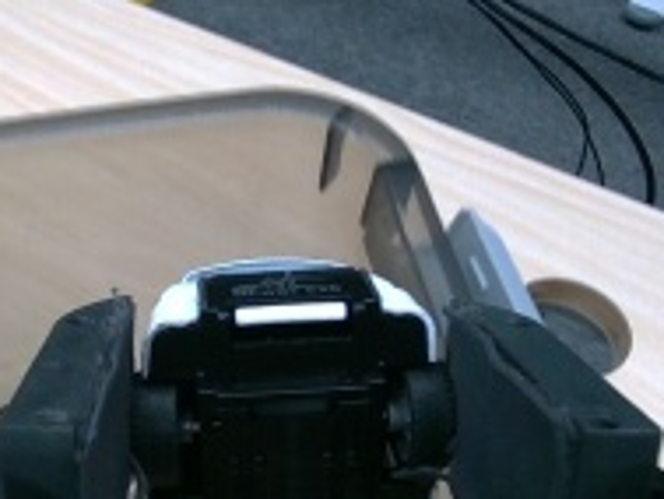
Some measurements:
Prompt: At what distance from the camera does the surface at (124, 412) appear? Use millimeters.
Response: 88 mm

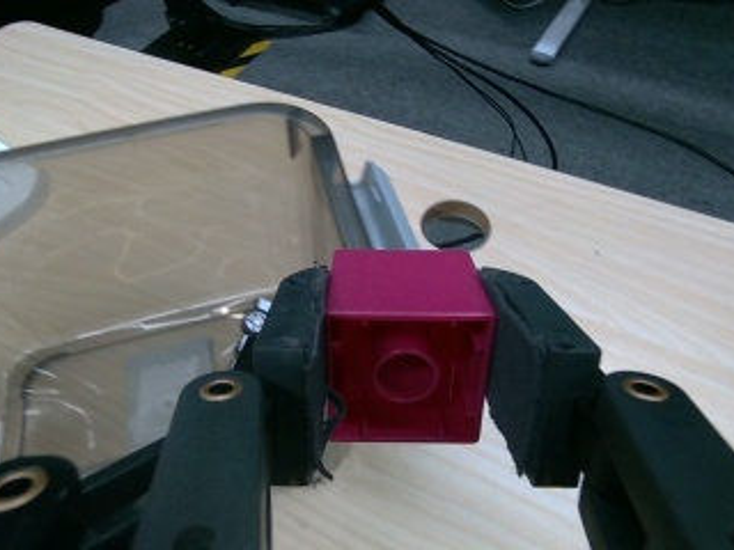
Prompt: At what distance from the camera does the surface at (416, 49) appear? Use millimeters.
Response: 1592 mm

